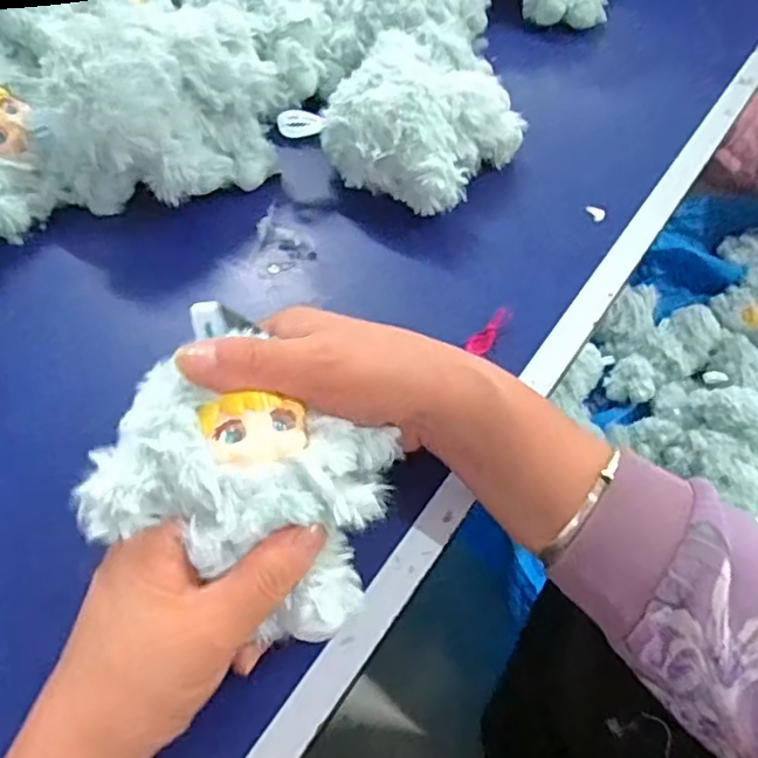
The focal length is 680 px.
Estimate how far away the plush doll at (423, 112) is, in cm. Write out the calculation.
Edge pixels: (468, 47), (351, 187)
Real span ≈ 12.5 cm
Apparent span = √((468 - 351)² + (187 - 47)²) = 182 px
Depth = focal length × real span / apparent span = 680 × 12.5 / 182 = 46.7 cm
